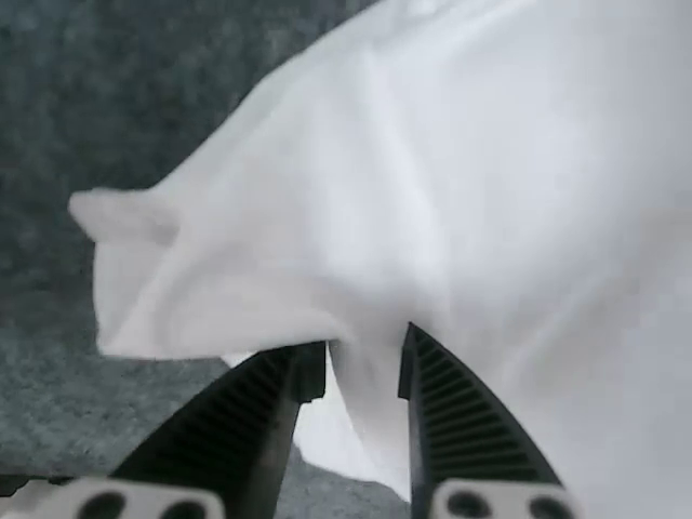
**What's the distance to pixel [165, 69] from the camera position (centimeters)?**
9.2 cm

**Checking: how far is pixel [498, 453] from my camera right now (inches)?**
3.5 in

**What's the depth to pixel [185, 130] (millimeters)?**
99 mm

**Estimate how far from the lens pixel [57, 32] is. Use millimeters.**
90 mm

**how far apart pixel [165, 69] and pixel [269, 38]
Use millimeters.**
21 mm

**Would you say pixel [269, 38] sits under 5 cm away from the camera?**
No

